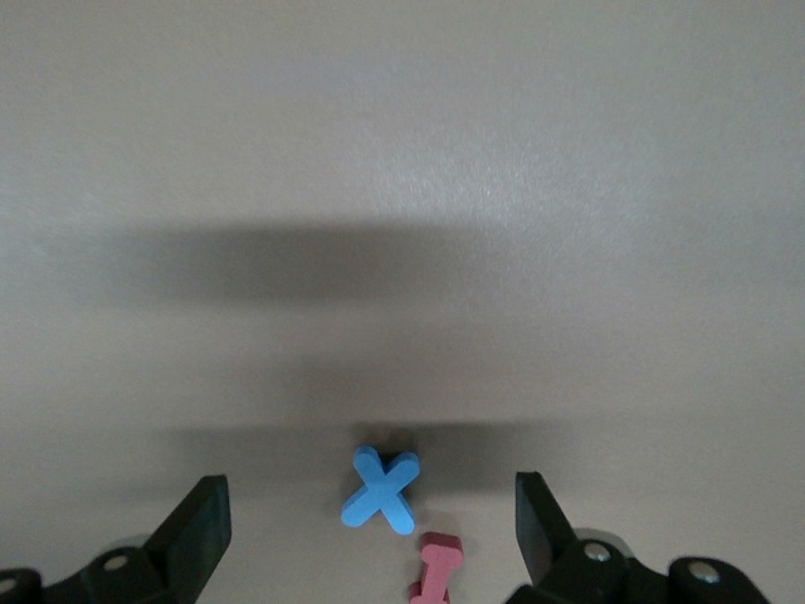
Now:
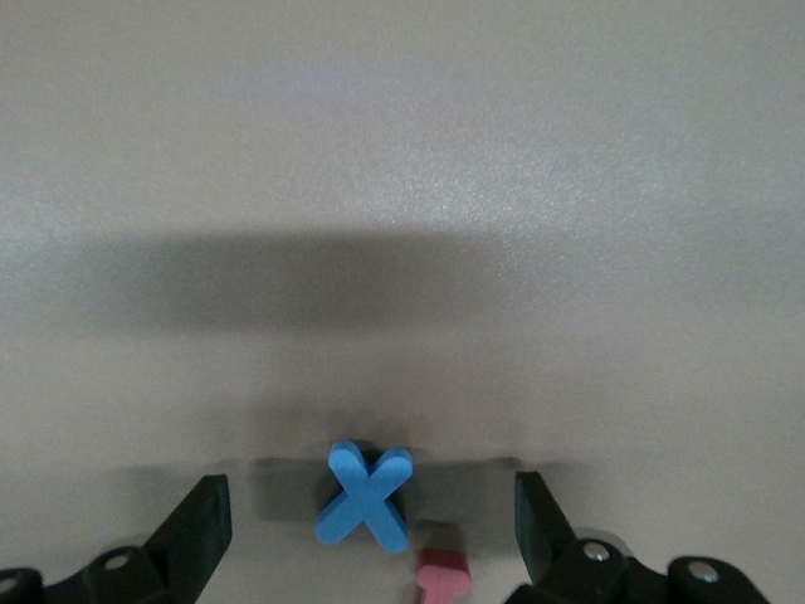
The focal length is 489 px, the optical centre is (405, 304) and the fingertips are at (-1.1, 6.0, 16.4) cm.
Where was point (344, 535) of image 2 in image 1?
[364, 520]
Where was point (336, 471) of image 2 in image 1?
[359, 469]
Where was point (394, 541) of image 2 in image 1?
[403, 525]
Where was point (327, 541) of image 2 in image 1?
[350, 525]
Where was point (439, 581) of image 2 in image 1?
[439, 558]
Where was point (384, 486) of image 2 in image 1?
[397, 482]
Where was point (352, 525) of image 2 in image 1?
[371, 512]
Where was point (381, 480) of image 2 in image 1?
[394, 477]
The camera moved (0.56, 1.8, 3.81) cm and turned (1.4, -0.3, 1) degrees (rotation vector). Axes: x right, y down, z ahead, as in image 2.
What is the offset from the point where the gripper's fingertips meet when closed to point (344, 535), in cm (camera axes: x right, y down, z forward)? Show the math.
Same point in image 1: (364, 520)
Lens distortion: small
With the camera's turn undone = (364, 520) rotated by (-1.4, 0.3, -1) degrees = (370, 535)
Parallax in x = 370 - 344 = 26 px
Pixels from centre = 370 - 405 = -35 px
Depth = (focal length * move right - pixels from centre * move ahead) / parallax = (489 * 0.56 - (-35) * 3.81) / 26 = (273.84 - (-133.35)) / 26 = 407.19 / 26 = 15.7 cm
Right of the camera = (x - centre x) * depth / focal length = (344 - 405) * 15.7 / 489 = -2.0 cm
Down from the camera = (y - centre y) * depth / focal length = (535 - 304) * 15.7 / 489 = 7.4 cm
From the fingertips = (right, down, depth) - fingertips = (-2.0, 7.4, 15.7) - (-1.1, 6.0, 16.4) = (-0.9, 1.4, -0.7) cm
Between the fingers? maybe
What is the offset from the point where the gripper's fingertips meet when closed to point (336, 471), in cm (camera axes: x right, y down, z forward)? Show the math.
Same point in image 1: (359, 469)
Lens distortion: small
With the camera's turn undone = (359, 469) rotated by (-1.4, 0.3, -1) degrees = (364, 483)
Parallax in x = 364 - 336 = 28 px
Pixels from centre = 364 - 405 = -41 px
Depth = (focal length * move right - pixels from centre * move ahead) / parallax = (489 * 0.56 - (-41) * 3.81) / 28 = (273.84 - (-156.21)) / 28 = 430.05 / 28 = 15.4 cm
Right of the camera = (x - centre x) * depth / focal length = (336 - 405) * 15.4 / 489 = -2.2 cm
Down from the camera = (y - centre y) * depth / focal length = (471 - 304) * 15.4 / 489 = 5.3 cm
From the fingertips = (right, down, depth) - fingertips = (-2.2, 5.3, 15.4) - (-1.1, 6.0, 16.4) = (-1.1, -0.7, -1.0) cm
Between the fingers? yes
